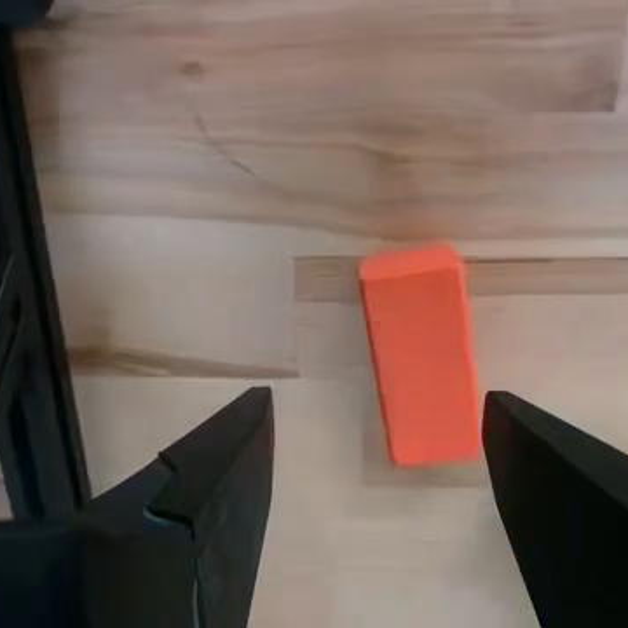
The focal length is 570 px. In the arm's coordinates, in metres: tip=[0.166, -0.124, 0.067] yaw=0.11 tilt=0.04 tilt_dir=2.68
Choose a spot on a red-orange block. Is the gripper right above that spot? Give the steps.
Red-orange block: at (419, 354)
Spot straight below the gripper: (384, 319)
Error right in the picture ≈ 0.011 m
Error up in the picture ≈ -0.011 m
Picture right, in the arm's axes = (cos(yaw), sin(yaw)) = (cos(0.11), sin(0.11)) = (0.994, 0.110)
Picture up, in the arm's axes = (-sin(yaw), cos(yaw)) = (-0.110, 0.994)
Move = error right · picture right + error up · picture up = 0.011 · (0.994, 0.110) + (-0.011) · (-0.110, 0.994) = (0.012, -0.010) m
New position = tip + move = (0.166, -0.124) + (0.012, -0.010) = (0.178, -0.134) m
Length of the move = √(0.012² + (-0.010)²) = 0.016 m
Lined up (within 0.02 m)? 0.016 < 0.02, so yes
